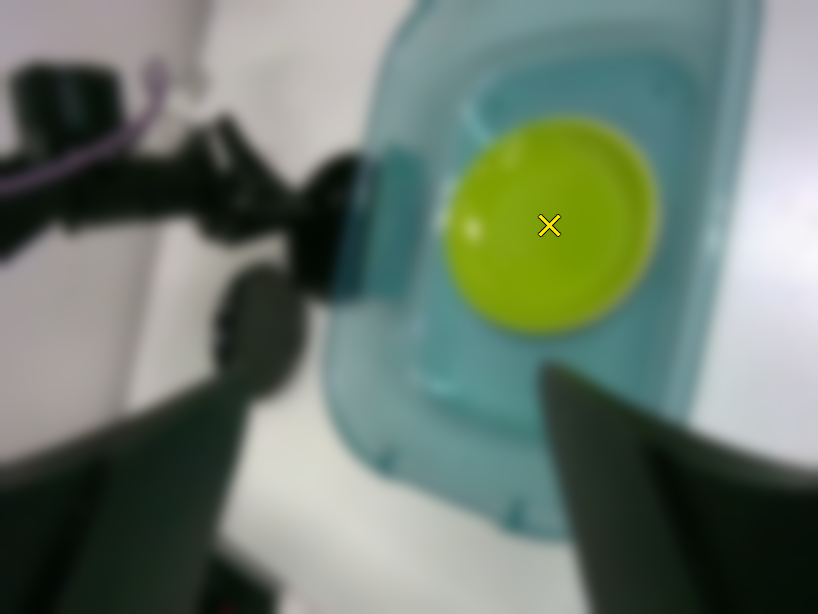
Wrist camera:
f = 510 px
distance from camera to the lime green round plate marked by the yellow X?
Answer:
Around 36.2 centimetres.
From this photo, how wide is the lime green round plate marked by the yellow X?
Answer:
About 14.9 centimetres across.
